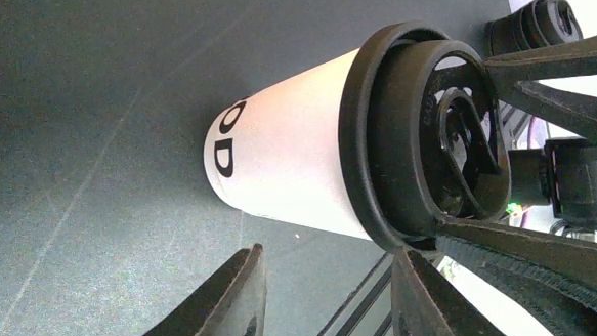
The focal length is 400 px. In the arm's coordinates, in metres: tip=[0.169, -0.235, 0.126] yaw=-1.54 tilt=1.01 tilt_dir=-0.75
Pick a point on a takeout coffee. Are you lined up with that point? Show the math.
Takeout coffee: pixel (295, 155)
Where the gripper would land if it went straight down: (124, 242)
Offset right in the picture ≈ 0.025 m
Offset up in the picture ≈ 0.034 m
Picture right, in the arm's axes = (cos(yaw), sin(yaw)) = (cos(-1.54), sin(-1.54)) = (0.031, -1.000)
Picture up, in the arm's axes = (-sin(yaw), cos(yaw)) = (1.000, 0.031)
Move = offset right × picture right + offset up × picture up = 0.025 × (0.031, -1.000) + 0.034 × (1.000, 0.031) = (0.035, -0.024) m
Goal = tip + move = (0.169, -0.235) + (0.035, -0.024) = (0.204, -0.259) m
Distance to move = √(0.035² + (-0.024)²) = 0.042 m
Lined up (within 0.02 m)? 0.042 ≥ 0.02, so no
